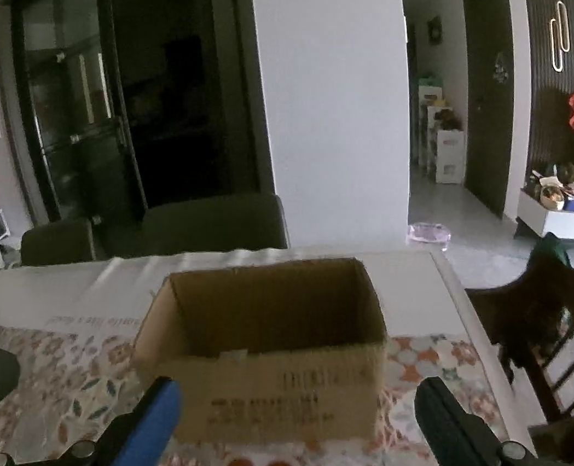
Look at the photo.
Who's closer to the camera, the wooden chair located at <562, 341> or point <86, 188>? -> The wooden chair located at <562, 341>.
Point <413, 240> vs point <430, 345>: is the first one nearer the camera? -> Nope.
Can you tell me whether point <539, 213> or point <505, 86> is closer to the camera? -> Point <539, 213>.
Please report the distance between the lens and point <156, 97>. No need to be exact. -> About 5 feet.
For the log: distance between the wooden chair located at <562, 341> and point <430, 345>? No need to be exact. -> About 1 foot.
